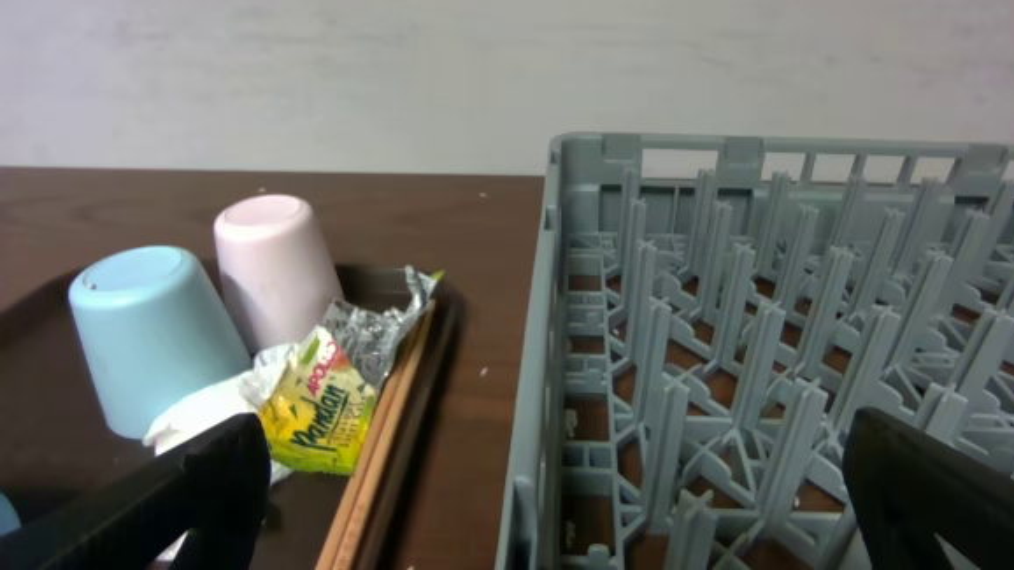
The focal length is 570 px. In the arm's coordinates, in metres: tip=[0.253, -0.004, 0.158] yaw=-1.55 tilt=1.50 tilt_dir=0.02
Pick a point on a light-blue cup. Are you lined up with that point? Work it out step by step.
Light-blue cup: pixel (162, 342)
Spot straight below the gripper: below the image
Error right in the image ≈ -0.197 m
Error up in the image ≈ 0.156 m
Image right, in the arm's axes = (cos(yaw), sin(yaw)) = (cos(-1.55), sin(-1.55)) = (0.021, -1.000)
Image up, in the arm's axes = (-sin(yaw), cos(yaw)) = (1.000, 0.021)
Move = error right · image right + error up · image up = -0.197 · (0.021, -1.000) + 0.156 · (1.000, 0.021) = (0.152, 0.200) m
New position = tip + move = (0.253, -0.004) + (0.152, 0.200) = (0.405, 0.196) m
Length of the move = √(0.152² + 0.200²) = 0.251 m
Lined up (within 0.02 m)? 0.251 ≥ 0.02, so no
